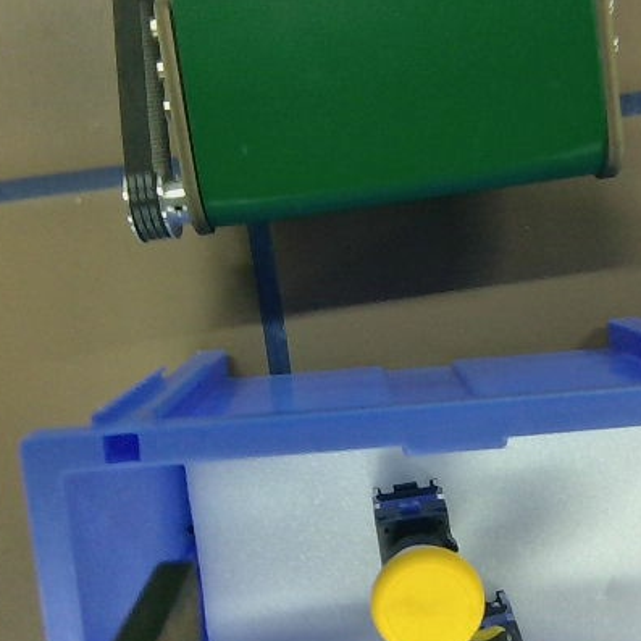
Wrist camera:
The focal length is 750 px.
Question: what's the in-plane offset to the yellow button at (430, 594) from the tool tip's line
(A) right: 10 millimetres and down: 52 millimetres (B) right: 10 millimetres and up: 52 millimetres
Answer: A

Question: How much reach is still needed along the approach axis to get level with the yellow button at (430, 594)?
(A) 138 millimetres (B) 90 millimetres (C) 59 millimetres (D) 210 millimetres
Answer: B

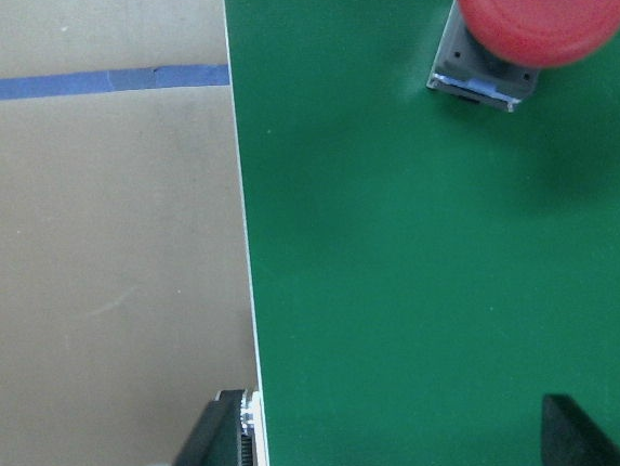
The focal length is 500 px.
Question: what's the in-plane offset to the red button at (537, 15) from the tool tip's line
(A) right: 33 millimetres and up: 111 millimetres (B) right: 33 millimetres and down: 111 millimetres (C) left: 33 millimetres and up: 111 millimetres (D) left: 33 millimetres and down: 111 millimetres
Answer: A

